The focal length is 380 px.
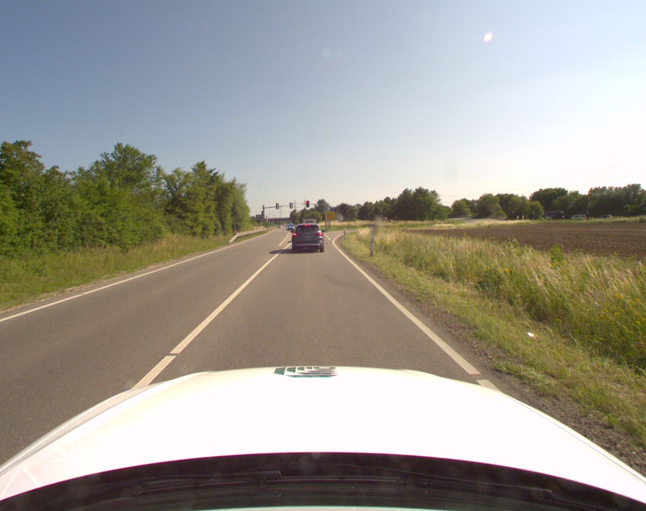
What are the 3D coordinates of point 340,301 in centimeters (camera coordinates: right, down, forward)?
(30, 87, 757)

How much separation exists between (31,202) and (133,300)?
8826mm

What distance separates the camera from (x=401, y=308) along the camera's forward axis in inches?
276

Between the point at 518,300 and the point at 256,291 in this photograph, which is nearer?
the point at 518,300

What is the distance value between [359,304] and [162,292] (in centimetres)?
471

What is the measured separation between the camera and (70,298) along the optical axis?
8.01 meters

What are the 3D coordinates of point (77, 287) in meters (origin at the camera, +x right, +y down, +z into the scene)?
(-6.51, 0.83, 9.67)

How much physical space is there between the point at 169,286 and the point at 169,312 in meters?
3.20

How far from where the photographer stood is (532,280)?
7.51 metres

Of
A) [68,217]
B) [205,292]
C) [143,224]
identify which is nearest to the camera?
[205,292]

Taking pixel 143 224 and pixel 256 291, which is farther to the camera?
pixel 143 224

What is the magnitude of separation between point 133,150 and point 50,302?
22.7 m

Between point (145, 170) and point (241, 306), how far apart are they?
26.4 metres

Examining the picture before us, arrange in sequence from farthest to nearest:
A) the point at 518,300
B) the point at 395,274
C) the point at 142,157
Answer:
the point at 142,157 > the point at 395,274 > the point at 518,300

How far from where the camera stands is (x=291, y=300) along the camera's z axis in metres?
7.57

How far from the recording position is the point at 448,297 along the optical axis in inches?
303

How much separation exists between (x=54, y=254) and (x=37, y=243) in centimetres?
66

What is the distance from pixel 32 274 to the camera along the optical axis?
425 inches

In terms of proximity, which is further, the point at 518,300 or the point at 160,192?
the point at 160,192

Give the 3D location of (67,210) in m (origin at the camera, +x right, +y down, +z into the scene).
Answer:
(-9.94, -1.73, 13.90)

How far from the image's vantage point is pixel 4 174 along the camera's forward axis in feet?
38.7

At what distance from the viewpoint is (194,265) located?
48.4 ft

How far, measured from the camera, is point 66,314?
6525 millimetres
